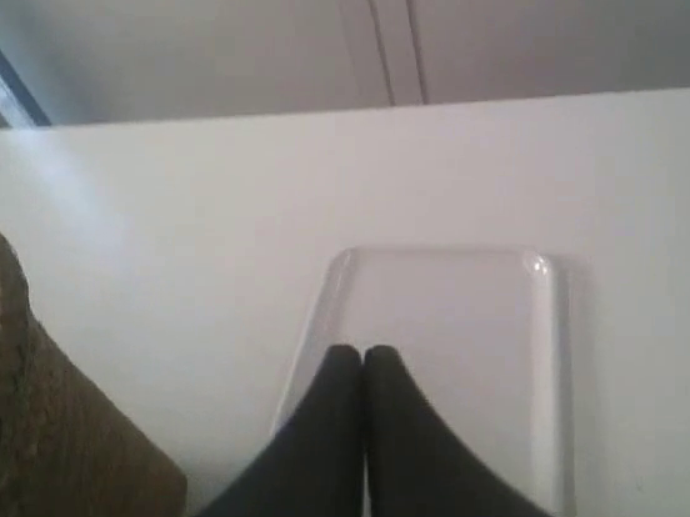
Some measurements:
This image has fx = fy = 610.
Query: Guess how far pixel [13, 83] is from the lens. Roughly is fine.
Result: The camera is 128 cm from pixel [13, 83].
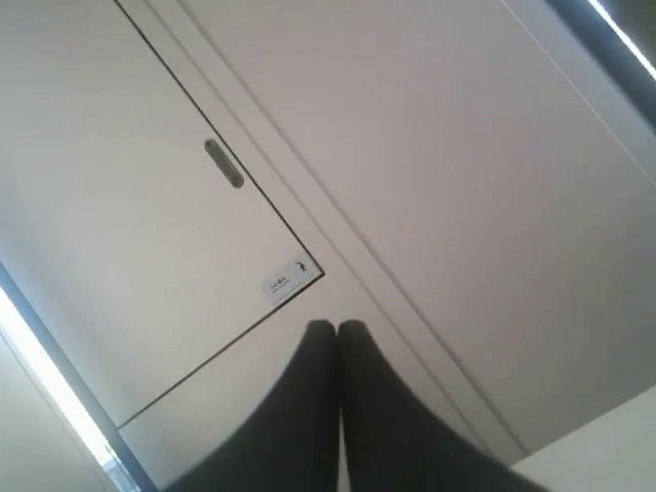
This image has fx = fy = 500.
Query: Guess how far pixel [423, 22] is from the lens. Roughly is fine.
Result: The camera is 88 cm from pixel [423, 22].
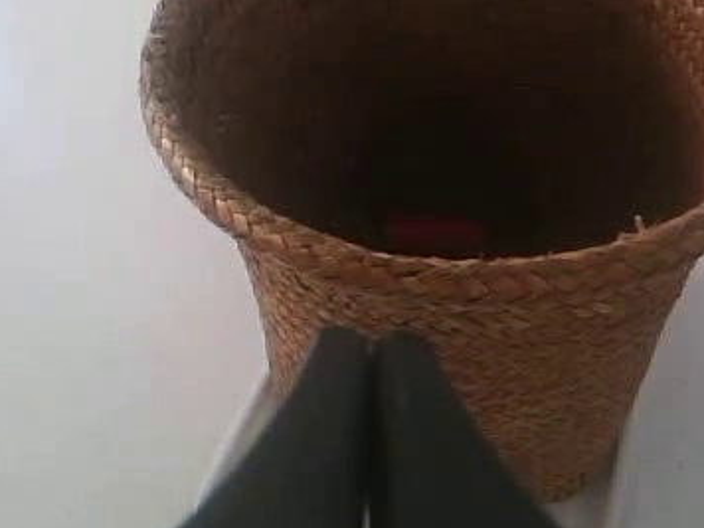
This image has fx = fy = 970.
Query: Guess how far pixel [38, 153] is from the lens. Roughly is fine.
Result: The camera is 68 cm from pixel [38, 153].
